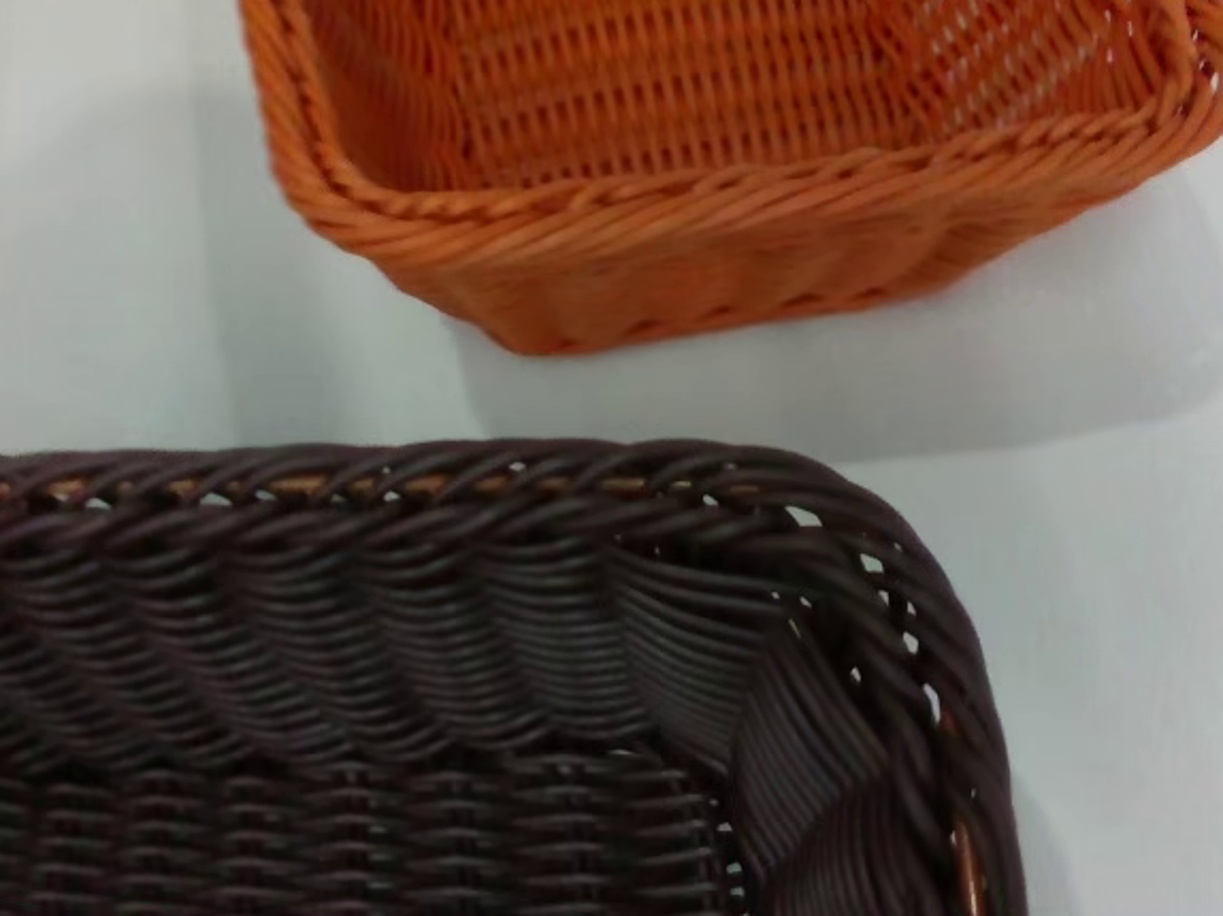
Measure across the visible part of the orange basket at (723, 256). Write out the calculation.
Actual size ≈ 18.3 cm
Edges: (271, 145), (1207, 145)
Apparent size = 1207 - 271 = 936 px
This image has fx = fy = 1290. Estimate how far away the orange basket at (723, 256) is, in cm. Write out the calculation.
Distance from the camera = focal length · actual size / apparent size = 1290 · 18.3 / 936 = 25.2 cm
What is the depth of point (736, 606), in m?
0.234
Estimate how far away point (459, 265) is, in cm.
24.7
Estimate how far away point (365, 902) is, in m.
0.274
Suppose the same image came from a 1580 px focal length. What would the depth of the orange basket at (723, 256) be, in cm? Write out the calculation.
Distance from the camera = focal length · actual size / apparent size = 1580 · 18.3 / 936 = 30.9 cm
